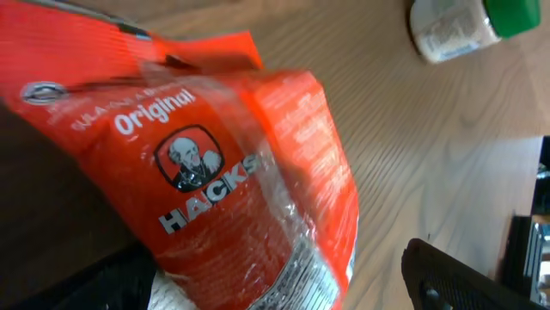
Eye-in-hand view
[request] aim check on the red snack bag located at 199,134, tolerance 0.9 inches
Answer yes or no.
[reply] No
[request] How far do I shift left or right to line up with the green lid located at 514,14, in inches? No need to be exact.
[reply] That's 7 inches to the right.
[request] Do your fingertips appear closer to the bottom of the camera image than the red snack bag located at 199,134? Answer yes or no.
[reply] Yes.
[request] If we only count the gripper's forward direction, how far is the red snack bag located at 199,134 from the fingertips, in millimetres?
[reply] 7 millimetres in the pointing direction.
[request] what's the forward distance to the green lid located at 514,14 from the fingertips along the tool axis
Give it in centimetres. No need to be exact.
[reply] Looks like 17 centimetres.
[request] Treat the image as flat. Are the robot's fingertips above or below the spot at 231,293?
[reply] In the image, the robot's fingertips are above the spot at 231,293.
